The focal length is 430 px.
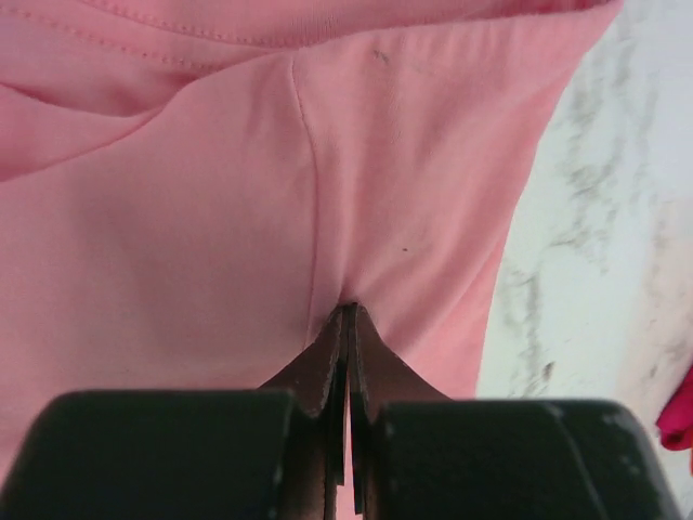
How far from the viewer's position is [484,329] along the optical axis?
18.6cm

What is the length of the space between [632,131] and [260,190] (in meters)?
0.169

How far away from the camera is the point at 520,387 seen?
22.8cm

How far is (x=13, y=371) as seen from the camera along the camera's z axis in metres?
0.112

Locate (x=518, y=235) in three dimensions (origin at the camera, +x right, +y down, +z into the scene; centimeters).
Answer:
(7.0, -1.1, 17.9)

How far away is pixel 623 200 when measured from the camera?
203 millimetres

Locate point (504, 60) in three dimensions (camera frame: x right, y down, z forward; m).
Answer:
(0.048, -0.064, 0.135)

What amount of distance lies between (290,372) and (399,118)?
0.081 metres

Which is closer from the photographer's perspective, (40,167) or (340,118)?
(40,167)

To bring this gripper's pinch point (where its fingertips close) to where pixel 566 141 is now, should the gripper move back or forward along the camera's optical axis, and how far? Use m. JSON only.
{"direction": "forward", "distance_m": 0.021}

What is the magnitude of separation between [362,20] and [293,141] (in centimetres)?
3.8

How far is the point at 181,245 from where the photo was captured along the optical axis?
11.7 centimetres

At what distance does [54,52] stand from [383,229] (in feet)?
0.311

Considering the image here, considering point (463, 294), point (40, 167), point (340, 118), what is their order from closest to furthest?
point (40, 167), point (340, 118), point (463, 294)

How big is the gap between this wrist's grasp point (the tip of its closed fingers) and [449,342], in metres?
0.054

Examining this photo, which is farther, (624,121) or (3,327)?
(624,121)

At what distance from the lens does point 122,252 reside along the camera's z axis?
0.367ft

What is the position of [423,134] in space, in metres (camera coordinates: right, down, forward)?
(0.022, -0.039, 0.132)

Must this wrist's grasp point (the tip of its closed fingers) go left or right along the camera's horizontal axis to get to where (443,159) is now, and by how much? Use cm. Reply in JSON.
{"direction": "right", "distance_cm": 3.1}

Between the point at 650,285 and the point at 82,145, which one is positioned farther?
the point at 650,285

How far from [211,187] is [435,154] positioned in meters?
0.069

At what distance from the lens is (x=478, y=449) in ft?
0.101

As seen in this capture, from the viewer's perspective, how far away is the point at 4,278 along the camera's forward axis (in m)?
0.103

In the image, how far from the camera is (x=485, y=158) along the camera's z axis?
0.476 feet

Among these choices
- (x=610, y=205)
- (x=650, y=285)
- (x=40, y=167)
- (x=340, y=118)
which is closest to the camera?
(x=40, y=167)

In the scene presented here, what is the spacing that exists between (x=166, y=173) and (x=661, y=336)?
1.049ft

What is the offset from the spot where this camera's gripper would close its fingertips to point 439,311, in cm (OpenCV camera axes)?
(3.4, 0.0, 1.1)
